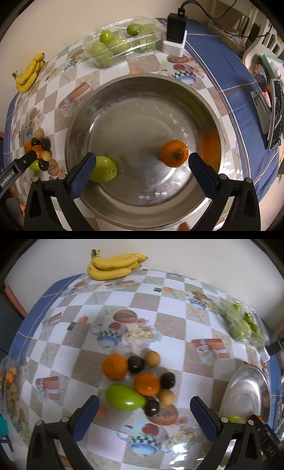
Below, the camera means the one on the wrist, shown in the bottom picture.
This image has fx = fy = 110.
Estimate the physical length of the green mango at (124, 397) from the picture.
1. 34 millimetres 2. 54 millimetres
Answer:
2
